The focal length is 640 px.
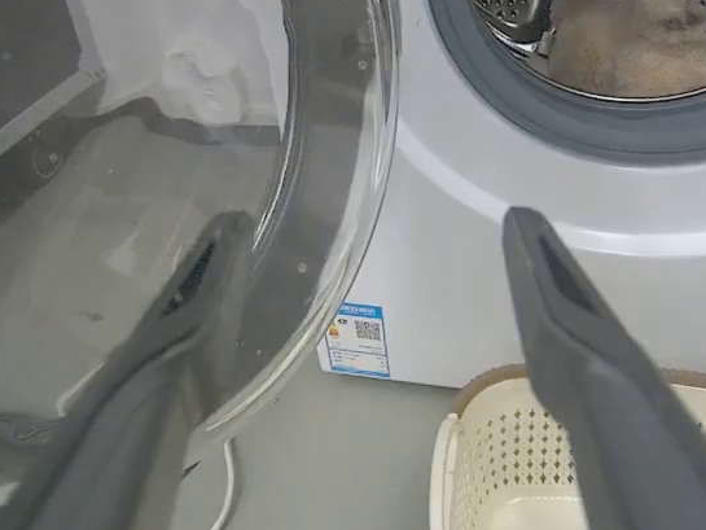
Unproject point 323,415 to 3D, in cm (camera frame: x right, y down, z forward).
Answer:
(-3.2, 16.7, 73.9)

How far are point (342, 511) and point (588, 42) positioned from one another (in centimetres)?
54.9

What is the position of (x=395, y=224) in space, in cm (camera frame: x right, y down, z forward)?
(3.9, -3.6, 57.4)

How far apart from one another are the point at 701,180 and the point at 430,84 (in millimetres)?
230

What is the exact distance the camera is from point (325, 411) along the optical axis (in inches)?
29.30

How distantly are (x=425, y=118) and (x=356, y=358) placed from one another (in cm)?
30.2

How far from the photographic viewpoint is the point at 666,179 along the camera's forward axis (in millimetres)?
494

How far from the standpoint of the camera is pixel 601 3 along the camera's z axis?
65.3 cm

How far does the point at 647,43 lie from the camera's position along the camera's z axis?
0.572 metres

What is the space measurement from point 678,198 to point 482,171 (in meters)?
0.160

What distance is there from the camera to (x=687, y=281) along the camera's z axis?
20.82 inches

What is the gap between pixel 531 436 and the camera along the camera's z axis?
598mm

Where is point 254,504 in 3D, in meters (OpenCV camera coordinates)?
(-0.097, 0.238, 0.670)

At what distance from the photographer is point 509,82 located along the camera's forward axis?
1.567 feet

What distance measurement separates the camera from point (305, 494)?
672 millimetres

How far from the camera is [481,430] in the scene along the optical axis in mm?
573
